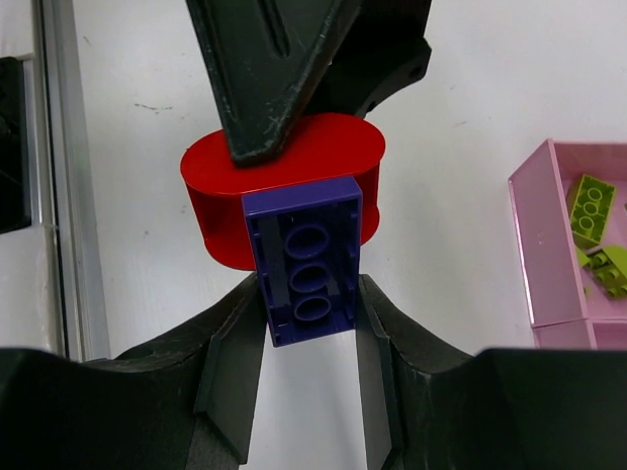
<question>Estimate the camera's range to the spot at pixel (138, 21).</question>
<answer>45.8 centimeters</answer>
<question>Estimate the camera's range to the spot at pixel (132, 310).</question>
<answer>35.6 centimeters</answer>
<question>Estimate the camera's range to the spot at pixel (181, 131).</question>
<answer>41.2 centimeters</answer>
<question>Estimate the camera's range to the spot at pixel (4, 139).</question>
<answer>38.9 centimeters</answer>
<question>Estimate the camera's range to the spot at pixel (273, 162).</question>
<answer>11.6 centimeters</answer>
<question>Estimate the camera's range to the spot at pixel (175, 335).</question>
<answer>8.9 centimeters</answer>
